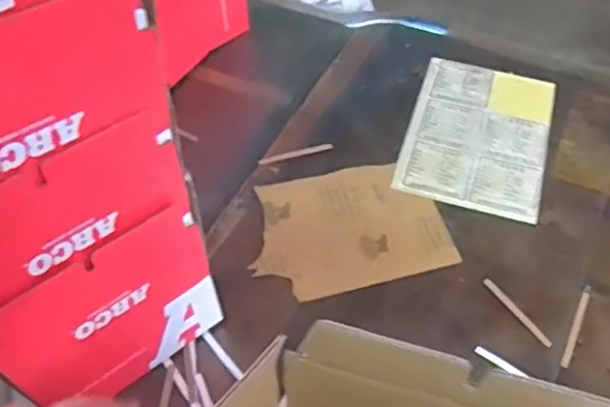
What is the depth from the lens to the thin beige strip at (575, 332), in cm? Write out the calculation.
Opposite edges: (588, 286), (563, 368)
Real size across the line of sight ≈ 9.1 cm
Size in the image = √((588 − 563)² + (368 − 286)²) = 86 px
Focal length ≈ 620 px
Distance from the camera = focal length × real size / size in the image = 620 × 9.1 / 86 = 65.6 cm
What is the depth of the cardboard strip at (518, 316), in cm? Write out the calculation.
Opposite edges: (484, 279), (550, 347)
Real size across the line of sight ≈ 10.2 cm
Size in the image = √((550 − 484)² + (347 − 279)²) = 95 px
Distance from the camera = focal length × real size / size in the image = 620 × 10.2 / 95 = 66.6 cm
